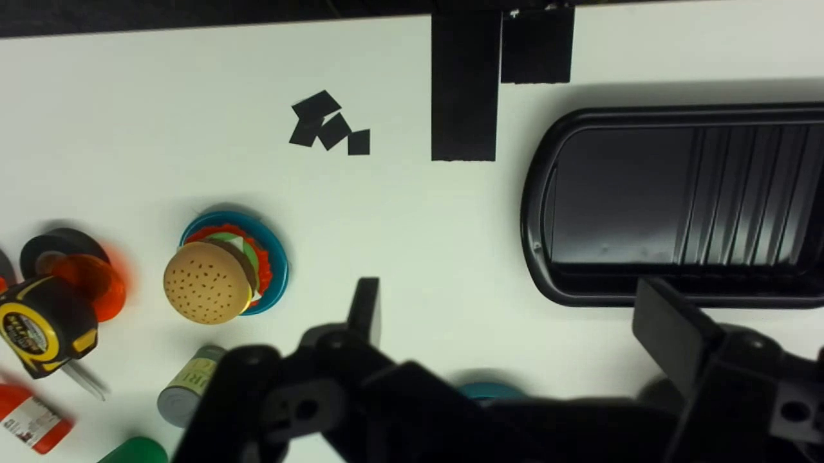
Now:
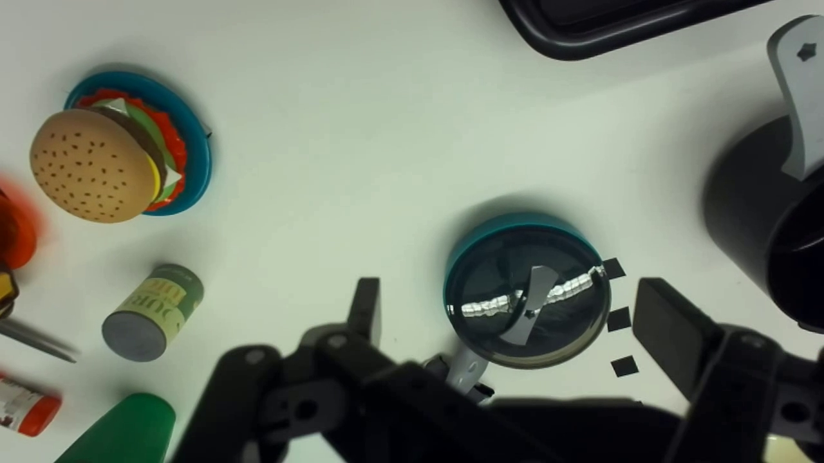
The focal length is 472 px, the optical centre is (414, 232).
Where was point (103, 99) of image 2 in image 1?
[226, 231]
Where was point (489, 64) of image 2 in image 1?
[506, 281]
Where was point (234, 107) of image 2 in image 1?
[315, 256]
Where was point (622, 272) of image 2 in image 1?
hidden
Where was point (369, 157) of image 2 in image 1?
[401, 316]
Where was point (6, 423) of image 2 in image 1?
[26, 438]
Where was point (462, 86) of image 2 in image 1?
[483, 289]
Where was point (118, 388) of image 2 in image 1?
[128, 428]
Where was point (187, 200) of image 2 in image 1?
[256, 310]
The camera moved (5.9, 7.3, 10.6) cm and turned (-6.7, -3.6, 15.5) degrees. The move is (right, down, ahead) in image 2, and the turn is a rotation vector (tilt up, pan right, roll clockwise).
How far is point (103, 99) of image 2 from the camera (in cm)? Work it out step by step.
Match in image 1: (226, 231)
Lens distortion: small
Without the rotation = (226, 231) rotated by (6.7, 3.6, -15.5) degrees = (258, 222)
Parallax in x = 258 - 103 = 155 px
Pixels from centre = 258 - 414 = -156 px
Depth = (focal length * move right - pixels from centre * move ahead) / parallax = (472 * 5.9 - (-156) * 10.6) / 155 = (2784.8 - (-1653.6)) / 155 = 4438.4 / 155 = 28.6 cm
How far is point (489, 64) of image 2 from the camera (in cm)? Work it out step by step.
Match in image 1: (506, 281)
Lens distortion: small
Without the rotation = (506, 281) rotated by (6.7, 3.6, -15.5) degrees = (539, 196)
Parallax in y = 196 - 64 = 132 px
Pixels from centre = 196 - 232 = -36 px
Depth = (focal length * move down - pixels from centre * move ahead) / parallax = (472 * 7.3 - (-36) * 10.6) / 132 = (3445.6 - (-381.6)) / 132 = 3827.2 / 132 = 29.0 cm
